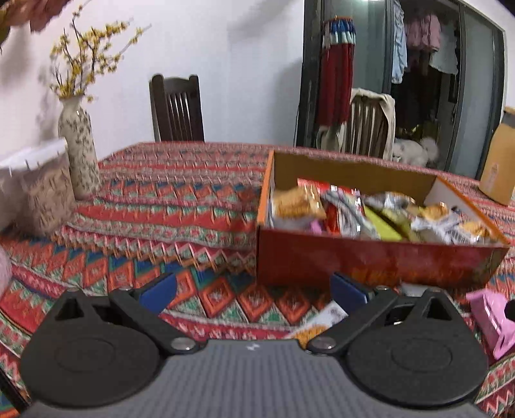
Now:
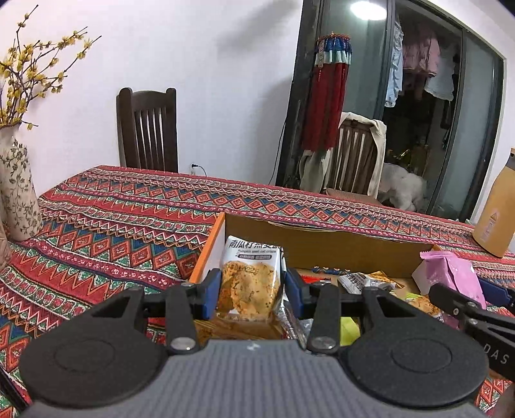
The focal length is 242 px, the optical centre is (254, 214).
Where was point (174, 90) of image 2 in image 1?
[196, 77]
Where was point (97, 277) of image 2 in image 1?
[169, 208]
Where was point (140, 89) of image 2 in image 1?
[167, 76]
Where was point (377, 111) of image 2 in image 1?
[385, 88]
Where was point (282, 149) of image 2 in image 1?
[298, 128]
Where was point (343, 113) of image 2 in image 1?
[353, 90]
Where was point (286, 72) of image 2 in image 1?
[296, 55]
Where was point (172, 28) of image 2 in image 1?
[189, 20]
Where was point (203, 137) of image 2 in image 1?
[223, 121]
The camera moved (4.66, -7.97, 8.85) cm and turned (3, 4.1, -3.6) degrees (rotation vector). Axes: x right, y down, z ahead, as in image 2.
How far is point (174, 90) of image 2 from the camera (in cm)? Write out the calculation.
Same point in image 1: (196, 77)
Lens distortion: too large to triangulate
Depth by eye: about 94.5 cm
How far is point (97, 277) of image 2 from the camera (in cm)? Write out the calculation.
Same point in image 1: (169, 208)
Lens distortion: too large to triangulate
Depth by eye: about 25.4 cm
